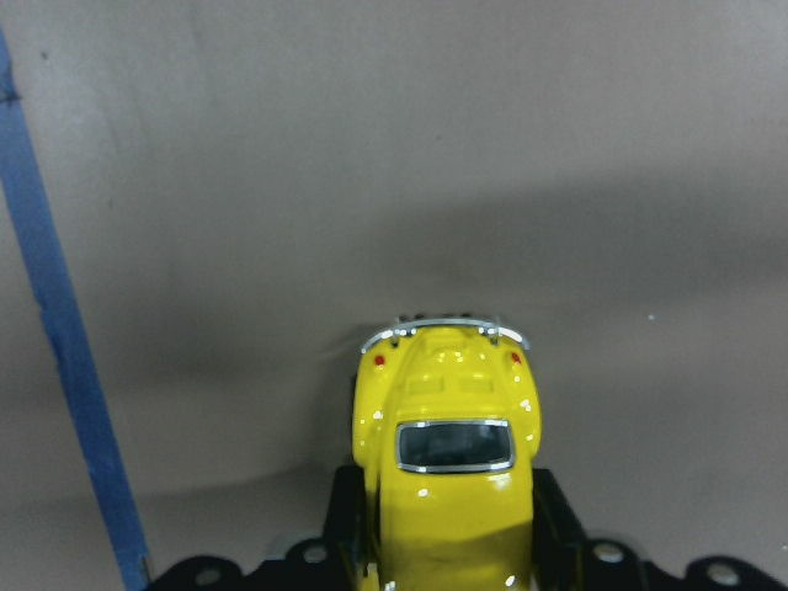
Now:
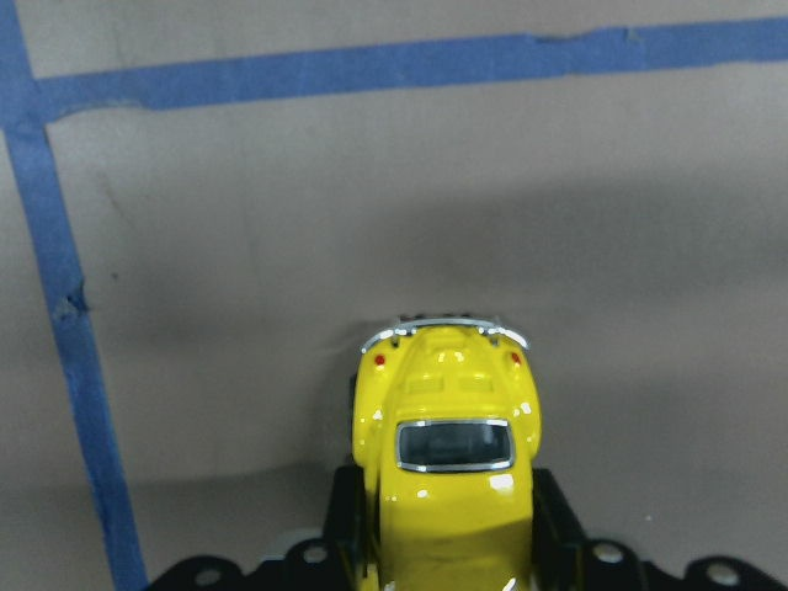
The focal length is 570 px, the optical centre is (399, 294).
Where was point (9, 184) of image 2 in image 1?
out of view
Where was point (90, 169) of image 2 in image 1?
out of view
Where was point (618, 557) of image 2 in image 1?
on the gripper
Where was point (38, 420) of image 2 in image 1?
out of view
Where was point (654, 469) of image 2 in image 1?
[649, 261]
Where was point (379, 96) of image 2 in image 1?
out of view
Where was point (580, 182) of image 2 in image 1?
out of view
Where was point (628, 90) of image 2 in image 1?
out of view
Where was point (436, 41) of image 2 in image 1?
out of view
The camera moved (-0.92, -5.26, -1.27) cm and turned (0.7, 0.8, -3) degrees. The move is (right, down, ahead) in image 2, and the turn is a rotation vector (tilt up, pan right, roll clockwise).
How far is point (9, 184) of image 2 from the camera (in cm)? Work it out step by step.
In image 1: out of view, so can't triangulate
Depth by eye ≈ 13.9 cm
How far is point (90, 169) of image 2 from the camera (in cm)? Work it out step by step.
In image 1: out of view, so can't triangulate
Depth by eye ≈ 13.9 cm
